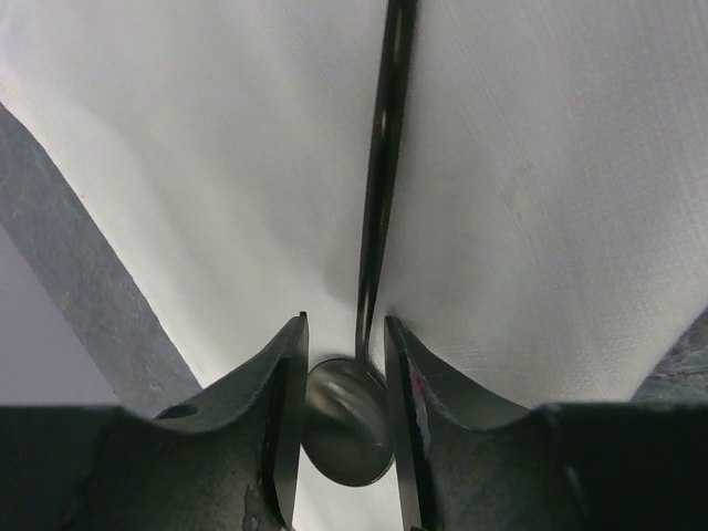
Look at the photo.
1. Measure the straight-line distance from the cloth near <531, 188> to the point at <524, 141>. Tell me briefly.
I'd say 11 millimetres.
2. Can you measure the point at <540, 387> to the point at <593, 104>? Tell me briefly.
80 millimetres
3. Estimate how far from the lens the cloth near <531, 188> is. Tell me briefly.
About 102 millimetres.
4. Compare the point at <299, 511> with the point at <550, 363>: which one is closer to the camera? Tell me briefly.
Closer: the point at <550, 363>
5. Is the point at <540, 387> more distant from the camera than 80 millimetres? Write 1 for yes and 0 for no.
1
